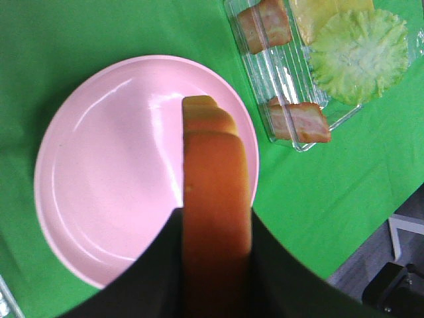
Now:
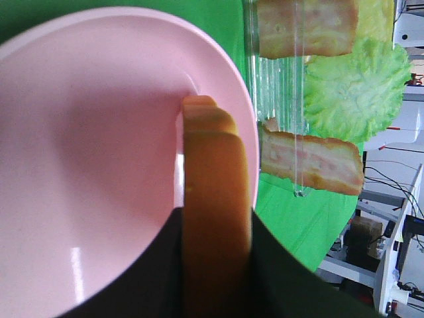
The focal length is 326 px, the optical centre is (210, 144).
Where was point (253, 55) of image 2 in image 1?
[247, 52]
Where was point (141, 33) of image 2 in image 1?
[142, 68]
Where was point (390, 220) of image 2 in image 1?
out of view
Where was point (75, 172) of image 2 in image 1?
[123, 149]
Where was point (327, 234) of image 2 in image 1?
[392, 191]
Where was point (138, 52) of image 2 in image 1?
[145, 78]
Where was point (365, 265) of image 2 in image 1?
out of view
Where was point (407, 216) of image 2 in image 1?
out of view
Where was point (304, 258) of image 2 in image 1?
[359, 211]
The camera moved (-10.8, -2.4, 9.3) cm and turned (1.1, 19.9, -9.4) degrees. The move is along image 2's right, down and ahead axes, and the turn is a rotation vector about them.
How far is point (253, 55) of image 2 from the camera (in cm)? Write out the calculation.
In image 1: (247, 52)
Lens distortion: small
Corrected for the turn = (247, 52) rotated by (-1.1, -19.9, 9.4) degrees = (147, 55)
Shift in x = 147 − 253 = -106 px
Pixels from centre = 147 − 210 = -63 px
Depth = (focal length × move right − pixels from centre × move ahead) / shift = (326 × (-10.8) − (-63) × 9.3) / (-106) = (-3520.8 − (-585.9)) / (-106) = -2934.9 / (-106) = 27.7 cm
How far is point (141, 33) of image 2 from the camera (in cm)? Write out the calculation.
In image 1: (142, 68)
Lens distortion: small
Corrected for the turn = (142, 68) rotated by (-1.1, -19.9, 9.4) degrees = (26, 43)
Shift in x = 26 − 141 = -115 px
Pixels from centre = 26 − 210 = -184 px
Depth = (focal length × move right − pixels from centre × move ahead) / shift = (326 × (-10.8) − (-184) × 9.3) / (-115) = (-3520.8 − (-1711.2)) / (-115) = -1809.6 / (-115) = 15.7 cm
